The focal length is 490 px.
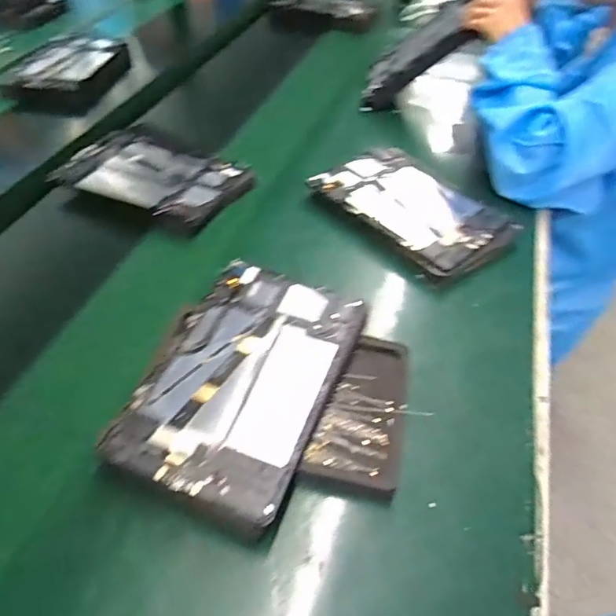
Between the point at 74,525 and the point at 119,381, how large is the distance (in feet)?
0.626

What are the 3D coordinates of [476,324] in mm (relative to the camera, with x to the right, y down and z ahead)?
(191, 19, 555)

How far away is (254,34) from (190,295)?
99.6 centimetres

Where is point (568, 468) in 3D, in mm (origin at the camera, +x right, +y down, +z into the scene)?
(649, 400, 1217)

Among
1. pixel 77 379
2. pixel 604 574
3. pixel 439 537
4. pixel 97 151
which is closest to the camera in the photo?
pixel 439 537

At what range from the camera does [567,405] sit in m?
1.291

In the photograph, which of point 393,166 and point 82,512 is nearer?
point 82,512

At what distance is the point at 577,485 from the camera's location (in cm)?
119.1

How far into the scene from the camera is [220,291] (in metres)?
0.504

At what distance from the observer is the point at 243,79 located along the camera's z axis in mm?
1383

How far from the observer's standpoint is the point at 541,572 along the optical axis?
1.241 feet

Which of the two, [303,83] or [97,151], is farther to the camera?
[303,83]

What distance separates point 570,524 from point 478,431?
35.21 inches

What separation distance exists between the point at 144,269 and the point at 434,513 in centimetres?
42.4

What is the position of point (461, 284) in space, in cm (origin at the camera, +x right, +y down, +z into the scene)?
(18.6, -2.8, 59.2)

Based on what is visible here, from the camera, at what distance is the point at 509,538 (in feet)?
1.295

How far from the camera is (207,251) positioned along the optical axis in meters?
0.626

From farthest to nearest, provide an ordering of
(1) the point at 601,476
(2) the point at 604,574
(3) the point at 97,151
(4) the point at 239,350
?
(1) the point at 601,476
(2) the point at 604,574
(3) the point at 97,151
(4) the point at 239,350

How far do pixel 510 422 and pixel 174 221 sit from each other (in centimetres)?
45.6

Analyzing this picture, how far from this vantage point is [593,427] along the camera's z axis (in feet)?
4.118

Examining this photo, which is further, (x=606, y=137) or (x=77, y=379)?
(x=606, y=137)

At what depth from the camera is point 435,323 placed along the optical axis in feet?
1.862

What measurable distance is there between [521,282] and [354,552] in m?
0.381
